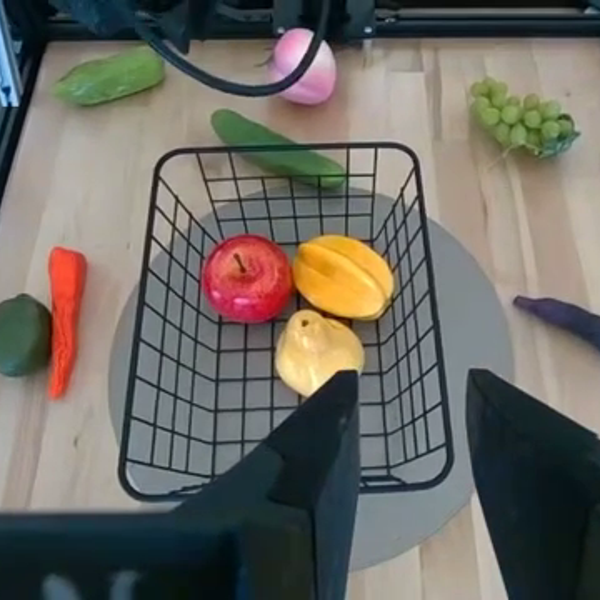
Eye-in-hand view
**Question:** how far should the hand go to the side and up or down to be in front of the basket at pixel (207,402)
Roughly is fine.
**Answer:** left by 15 centimeters and down by 21 centimeters

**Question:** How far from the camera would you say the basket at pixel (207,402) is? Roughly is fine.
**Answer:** 50 centimeters

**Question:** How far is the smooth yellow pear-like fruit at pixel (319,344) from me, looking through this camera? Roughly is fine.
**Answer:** 45 centimeters

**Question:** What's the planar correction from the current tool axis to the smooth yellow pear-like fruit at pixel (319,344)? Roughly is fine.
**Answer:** left by 5 centimeters and down by 14 centimeters

